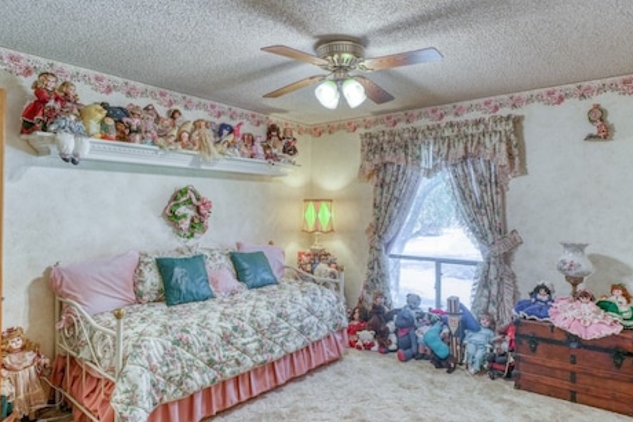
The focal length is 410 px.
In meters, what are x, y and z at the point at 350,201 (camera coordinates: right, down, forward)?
(0.41, -0.12, 4.90)

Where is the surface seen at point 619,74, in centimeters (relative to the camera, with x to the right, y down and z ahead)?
(249, -112, 325)

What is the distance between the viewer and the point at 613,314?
9.87 feet

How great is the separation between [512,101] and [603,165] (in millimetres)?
967

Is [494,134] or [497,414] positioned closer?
[497,414]

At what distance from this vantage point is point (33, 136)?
9.42ft

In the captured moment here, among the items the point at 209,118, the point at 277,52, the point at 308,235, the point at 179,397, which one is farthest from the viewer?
the point at 308,235

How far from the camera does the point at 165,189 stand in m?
3.86

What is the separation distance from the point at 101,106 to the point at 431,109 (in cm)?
311

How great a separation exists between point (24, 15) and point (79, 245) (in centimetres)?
167

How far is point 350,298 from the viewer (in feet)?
16.0

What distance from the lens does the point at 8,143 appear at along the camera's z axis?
2924 mm

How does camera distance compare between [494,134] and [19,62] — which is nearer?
[19,62]

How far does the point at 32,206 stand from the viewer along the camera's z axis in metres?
3.05

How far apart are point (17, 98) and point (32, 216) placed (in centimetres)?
85

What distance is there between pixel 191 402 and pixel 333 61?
2414 millimetres

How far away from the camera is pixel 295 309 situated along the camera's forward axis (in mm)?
3514

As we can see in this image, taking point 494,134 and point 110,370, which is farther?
point 494,134

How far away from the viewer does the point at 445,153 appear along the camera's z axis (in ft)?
13.5

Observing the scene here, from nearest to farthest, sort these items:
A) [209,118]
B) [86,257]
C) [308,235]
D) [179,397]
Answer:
1. [179,397]
2. [86,257]
3. [209,118]
4. [308,235]

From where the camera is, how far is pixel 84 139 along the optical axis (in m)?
2.96

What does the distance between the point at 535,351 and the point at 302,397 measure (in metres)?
1.89

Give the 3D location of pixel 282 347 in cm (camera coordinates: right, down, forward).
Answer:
(-27, 109, 331)
